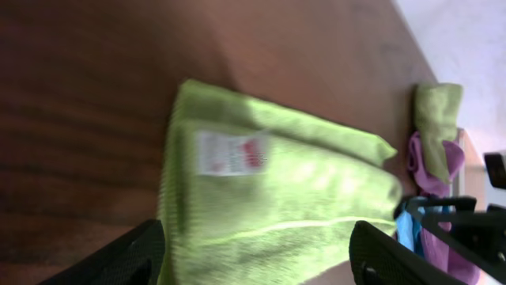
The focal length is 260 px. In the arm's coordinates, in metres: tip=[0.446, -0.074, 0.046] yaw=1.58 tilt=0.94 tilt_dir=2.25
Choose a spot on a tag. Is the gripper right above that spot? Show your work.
Tag: pixel (231, 153)
Where the gripper would land: (192, 217)
Offset right in the image ≈ 0.021 m
Offset up in the image ≈ 0.030 m
Image right, in the arm's axes = (cos(yaw), sin(yaw)) = (cos(1.58), sin(1.58)) = (-0.009, 1.000)
Image up, in the arm's axes = (-sin(yaw), cos(yaw)) = (-1.000, -0.009)
Move = offset right × image right + offset up × image up = 0.021 × (-0.009, 1.000) + 0.030 × (-1.000, -0.009) = (-0.030, 0.021) m
Target = tip + move = (0.446, -0.074) + (-0.030, 0.021) = (0.416, -0.053) m
Length of the move = √((-0.030)² + 0.021²) = 0.037 m
Lined up (within 0.02 m)? 0.037 ≥ 0.02, so no
